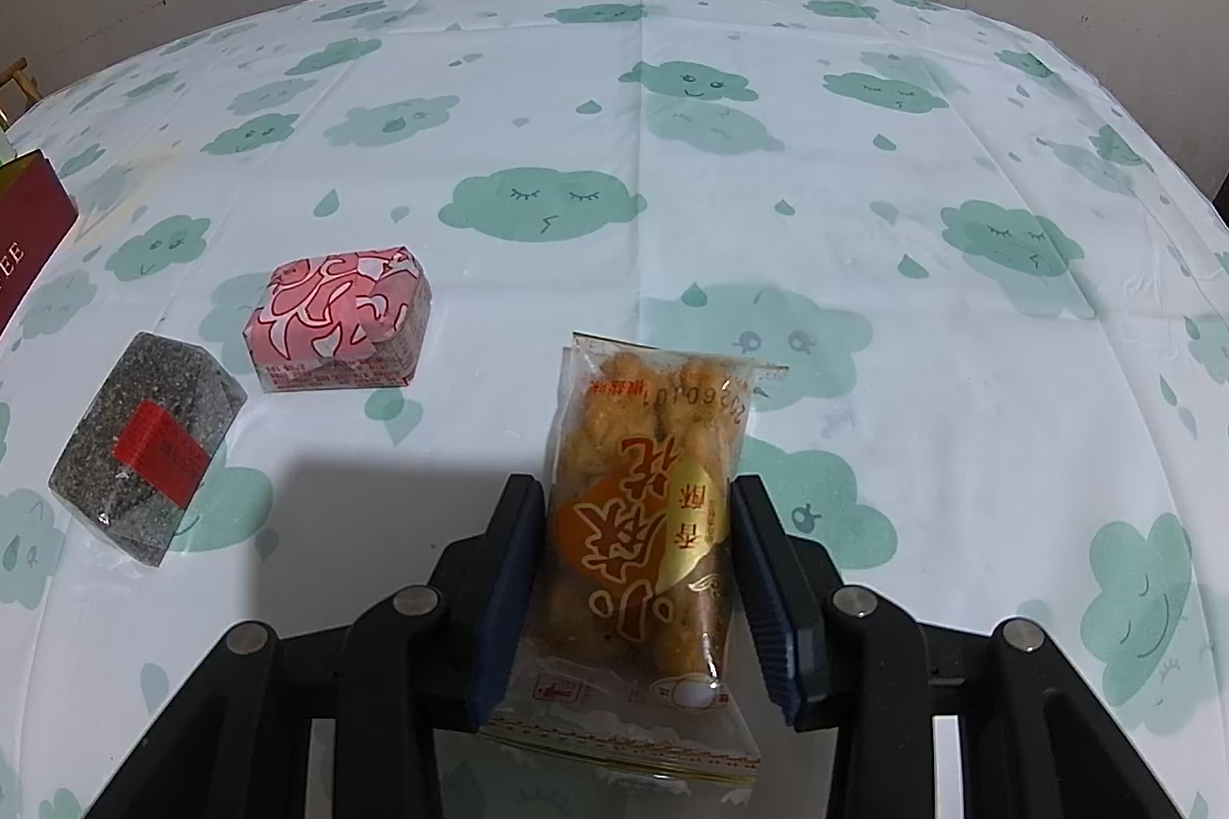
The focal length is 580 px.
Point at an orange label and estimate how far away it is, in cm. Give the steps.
Location: (652, 518)
Edges: (594, 584), (702, 469)
Apparent span = √((702 − 594)² + (584 − 469)²) = 158 px
Physical span ≈ 2.9 cm
Distance = focal length × physical span ÷ apparent span = 580 × 2.9 ÷ 158 = 10.6 cm
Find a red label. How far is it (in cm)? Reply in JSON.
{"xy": [155, 446], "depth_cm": 10.8}
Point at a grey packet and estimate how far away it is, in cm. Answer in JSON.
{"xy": [166, 373], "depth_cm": 11.8}
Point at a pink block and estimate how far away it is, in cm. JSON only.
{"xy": [344, 319], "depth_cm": 13.3}
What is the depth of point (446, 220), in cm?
19.4
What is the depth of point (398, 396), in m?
0.147
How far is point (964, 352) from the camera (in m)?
0.156
